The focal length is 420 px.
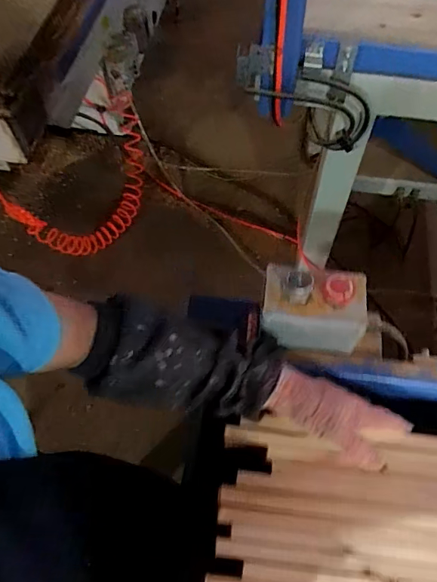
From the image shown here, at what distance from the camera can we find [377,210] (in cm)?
171.8

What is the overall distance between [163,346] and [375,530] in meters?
0.31

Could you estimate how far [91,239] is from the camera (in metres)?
1.82

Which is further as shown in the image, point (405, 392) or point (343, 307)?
point (405, 392)

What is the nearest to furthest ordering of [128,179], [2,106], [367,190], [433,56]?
1. [433,56]
2. [2,106]
3. [367,190]
4. [128,179]

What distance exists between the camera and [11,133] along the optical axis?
4.058ft

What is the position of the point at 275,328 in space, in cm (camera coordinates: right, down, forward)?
(6.9, 4.6, 50.4)

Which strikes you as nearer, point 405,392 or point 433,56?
point 405,392

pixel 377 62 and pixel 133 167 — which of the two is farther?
pixel 133 167

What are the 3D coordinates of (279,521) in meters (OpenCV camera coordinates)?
(0.069, 0.259, 0.449)

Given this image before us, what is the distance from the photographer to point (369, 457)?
17.78 inches

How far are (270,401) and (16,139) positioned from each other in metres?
1.13

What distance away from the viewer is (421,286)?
1.71 meters

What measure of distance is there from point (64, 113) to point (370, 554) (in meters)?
1.54

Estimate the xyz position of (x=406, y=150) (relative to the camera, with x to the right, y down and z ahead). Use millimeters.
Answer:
(665, -494, 1480)

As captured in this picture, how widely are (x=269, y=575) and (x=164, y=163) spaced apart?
1892mm

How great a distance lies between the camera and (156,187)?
1927 mm

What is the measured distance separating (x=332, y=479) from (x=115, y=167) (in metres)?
1.78

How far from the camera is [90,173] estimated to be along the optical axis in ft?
6.41

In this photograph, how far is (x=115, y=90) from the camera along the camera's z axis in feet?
6.22

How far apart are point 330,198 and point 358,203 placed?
0.45 m

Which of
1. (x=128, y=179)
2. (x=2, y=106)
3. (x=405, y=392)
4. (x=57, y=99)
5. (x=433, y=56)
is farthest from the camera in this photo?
(x=128, y=179)

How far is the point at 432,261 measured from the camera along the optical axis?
64.91 inches
